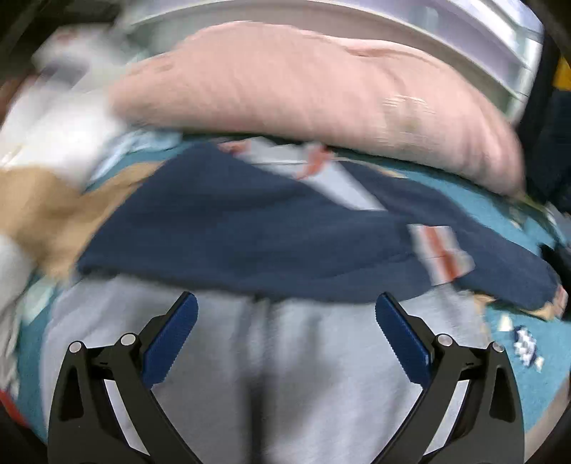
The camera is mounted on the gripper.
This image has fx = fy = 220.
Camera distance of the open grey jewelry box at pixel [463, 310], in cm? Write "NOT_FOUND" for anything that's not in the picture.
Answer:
NOT_FOUND
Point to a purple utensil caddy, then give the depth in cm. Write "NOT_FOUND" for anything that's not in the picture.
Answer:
NOT_FOUND
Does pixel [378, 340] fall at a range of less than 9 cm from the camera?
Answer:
no
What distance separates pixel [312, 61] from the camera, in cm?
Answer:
27.7 cm
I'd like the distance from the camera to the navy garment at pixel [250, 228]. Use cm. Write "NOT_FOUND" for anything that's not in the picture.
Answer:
21.4 cm
